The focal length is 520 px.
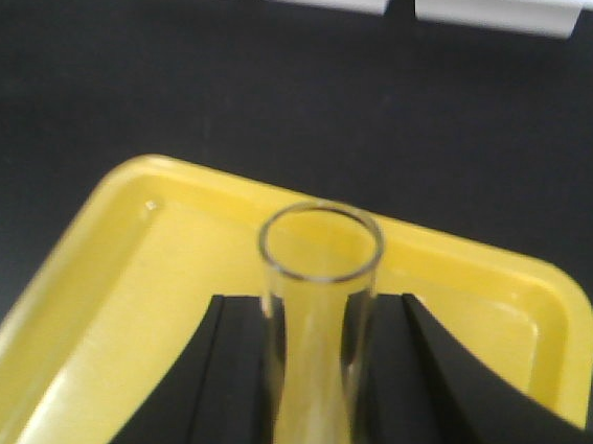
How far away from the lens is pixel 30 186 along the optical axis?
1.450 ft

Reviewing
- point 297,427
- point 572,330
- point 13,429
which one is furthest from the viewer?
point 13,429

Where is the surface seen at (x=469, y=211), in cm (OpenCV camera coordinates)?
(12.0, -0.7, 35.7)

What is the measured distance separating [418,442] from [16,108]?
20.46 inches

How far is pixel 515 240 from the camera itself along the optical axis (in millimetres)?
342

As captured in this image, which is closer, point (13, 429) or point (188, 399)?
point (188, 399)

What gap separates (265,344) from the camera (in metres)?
0.10

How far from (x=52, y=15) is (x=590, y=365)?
0.58 m

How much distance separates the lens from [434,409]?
83 millimetres

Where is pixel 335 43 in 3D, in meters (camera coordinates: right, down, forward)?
(0.035, -0.162, 0.461)

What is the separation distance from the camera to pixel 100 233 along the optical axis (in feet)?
1.24

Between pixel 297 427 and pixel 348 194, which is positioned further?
pixel 348 194

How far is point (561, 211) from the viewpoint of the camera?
1.138 ft

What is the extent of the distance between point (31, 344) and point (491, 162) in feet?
1.11

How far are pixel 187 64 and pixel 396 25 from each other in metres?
0.20

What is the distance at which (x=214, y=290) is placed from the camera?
365 mm

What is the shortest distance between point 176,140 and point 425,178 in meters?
0.21

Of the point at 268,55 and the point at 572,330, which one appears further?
the point at 268,55

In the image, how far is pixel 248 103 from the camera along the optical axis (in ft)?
1.45

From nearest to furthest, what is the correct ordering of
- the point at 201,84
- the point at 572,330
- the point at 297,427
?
the point at 297,427 → the point at 572,330 → the point at 201,84

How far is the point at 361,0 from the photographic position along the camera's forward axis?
462 millimetres

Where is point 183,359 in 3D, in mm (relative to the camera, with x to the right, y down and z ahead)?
(-19, 24, 91)

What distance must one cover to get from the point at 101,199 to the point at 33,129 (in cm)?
15.1
